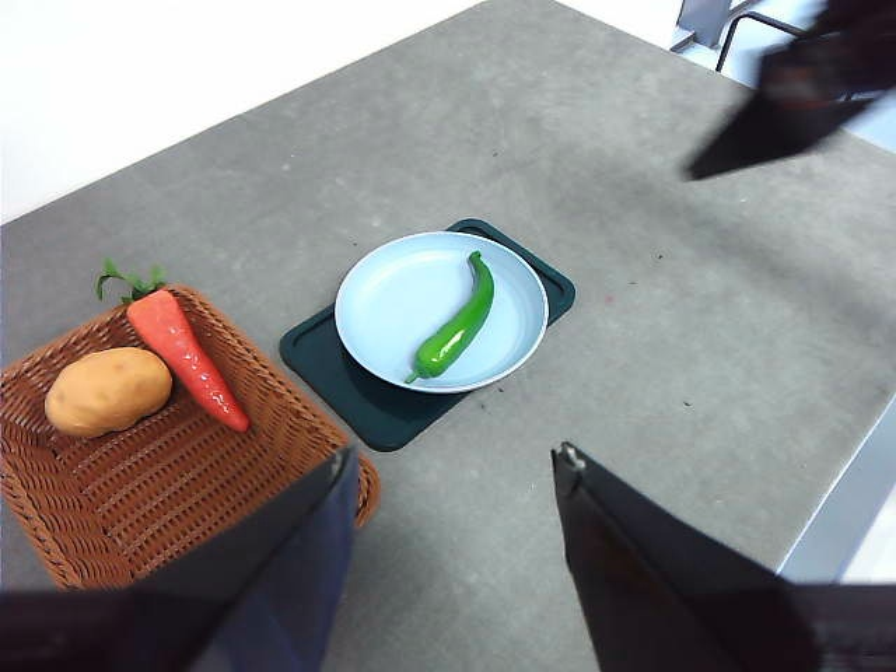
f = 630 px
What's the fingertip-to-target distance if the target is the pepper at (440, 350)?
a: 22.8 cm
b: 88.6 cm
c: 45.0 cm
c
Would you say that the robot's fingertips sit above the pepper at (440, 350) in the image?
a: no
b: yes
a
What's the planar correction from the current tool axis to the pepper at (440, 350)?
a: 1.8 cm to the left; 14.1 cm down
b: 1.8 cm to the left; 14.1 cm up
a
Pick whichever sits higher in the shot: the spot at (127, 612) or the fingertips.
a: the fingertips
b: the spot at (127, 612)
a
